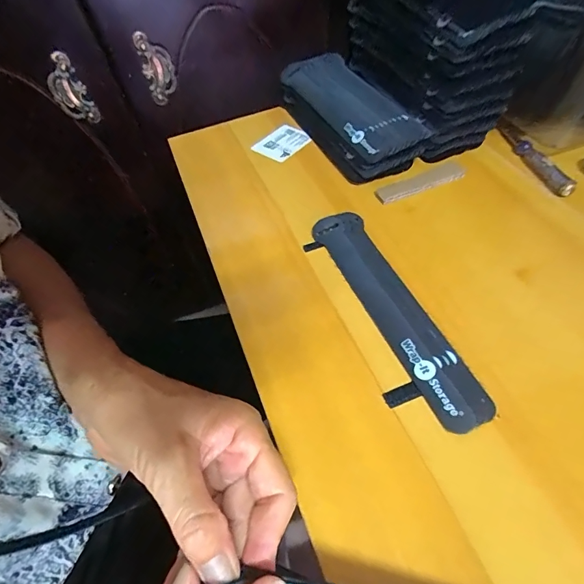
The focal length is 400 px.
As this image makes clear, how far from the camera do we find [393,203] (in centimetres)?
36.4

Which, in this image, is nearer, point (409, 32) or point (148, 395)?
point (148, 395)

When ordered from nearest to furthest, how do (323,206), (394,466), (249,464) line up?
(249,464) < (394,466) < (323,206)

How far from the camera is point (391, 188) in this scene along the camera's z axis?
1.232ft

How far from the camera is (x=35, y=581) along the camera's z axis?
22.6cm

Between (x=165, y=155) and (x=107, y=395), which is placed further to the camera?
(x=165, y=155)

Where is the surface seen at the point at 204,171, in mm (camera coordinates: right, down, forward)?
(-94, -130, 428)

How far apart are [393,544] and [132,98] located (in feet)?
1.93

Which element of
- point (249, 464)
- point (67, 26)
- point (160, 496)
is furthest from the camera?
point (67, 26)

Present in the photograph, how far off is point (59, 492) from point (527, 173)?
0.44 metres

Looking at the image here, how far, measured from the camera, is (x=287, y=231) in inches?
14.07

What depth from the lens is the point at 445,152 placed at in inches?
15.91

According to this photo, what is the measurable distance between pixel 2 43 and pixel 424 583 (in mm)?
657

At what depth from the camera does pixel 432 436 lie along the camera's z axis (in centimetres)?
23.6

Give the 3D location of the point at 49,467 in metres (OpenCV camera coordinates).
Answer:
(-0.137, 0.099, 0.225)

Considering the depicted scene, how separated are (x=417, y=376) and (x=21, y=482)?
9.21 inches

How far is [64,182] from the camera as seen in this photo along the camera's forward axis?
566 mm

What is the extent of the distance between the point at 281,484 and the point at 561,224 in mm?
301

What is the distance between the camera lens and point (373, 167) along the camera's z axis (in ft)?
1.23

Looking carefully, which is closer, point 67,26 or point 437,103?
point 437,103

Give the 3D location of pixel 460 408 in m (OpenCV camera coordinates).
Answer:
(0.102, 0.071, 0.241)

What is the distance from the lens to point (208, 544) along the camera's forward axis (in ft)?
0.55

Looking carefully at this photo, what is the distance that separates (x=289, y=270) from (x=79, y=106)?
0.42 m
